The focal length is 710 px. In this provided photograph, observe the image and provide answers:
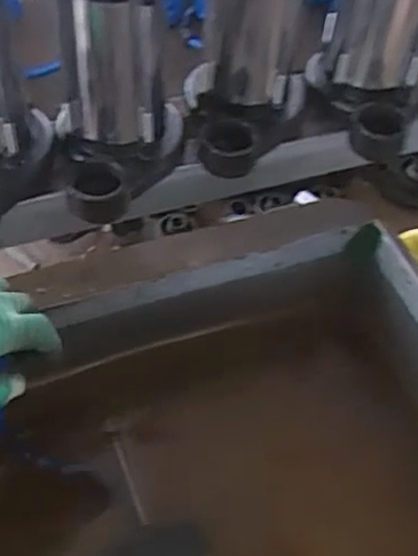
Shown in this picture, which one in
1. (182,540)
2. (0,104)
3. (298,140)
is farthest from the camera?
(298,140)

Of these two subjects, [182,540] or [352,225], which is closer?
[182,540]

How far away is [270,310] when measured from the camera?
28.30 inches

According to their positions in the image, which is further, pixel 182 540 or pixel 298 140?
pixel 298 140

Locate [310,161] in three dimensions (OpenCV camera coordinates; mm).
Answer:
(106, -120, 763)

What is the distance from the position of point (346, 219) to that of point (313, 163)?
0.417 ft

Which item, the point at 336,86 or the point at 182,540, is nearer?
the point at 182,540

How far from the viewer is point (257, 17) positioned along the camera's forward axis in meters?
0.647

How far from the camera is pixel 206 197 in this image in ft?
2.427

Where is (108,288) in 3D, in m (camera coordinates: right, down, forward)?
(-0.085, 0.010, 0.599)

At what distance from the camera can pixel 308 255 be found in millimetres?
673

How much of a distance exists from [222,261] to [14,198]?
19.5 cm

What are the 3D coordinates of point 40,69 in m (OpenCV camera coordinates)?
(-0.173, -0.212, 0.752)

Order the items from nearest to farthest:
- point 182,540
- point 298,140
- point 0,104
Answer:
point 182,540 → point 0,104 → point 298,140

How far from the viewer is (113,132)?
0.719m

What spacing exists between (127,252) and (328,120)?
10.18 inches

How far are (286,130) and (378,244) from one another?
0.147 m

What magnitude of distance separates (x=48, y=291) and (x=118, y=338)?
0.090 metres

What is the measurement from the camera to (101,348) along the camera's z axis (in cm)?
64.8

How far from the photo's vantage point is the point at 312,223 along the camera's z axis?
0.649 m

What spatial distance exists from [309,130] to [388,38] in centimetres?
10.8

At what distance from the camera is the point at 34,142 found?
66.0 centimetres

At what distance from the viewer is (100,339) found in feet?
2.095
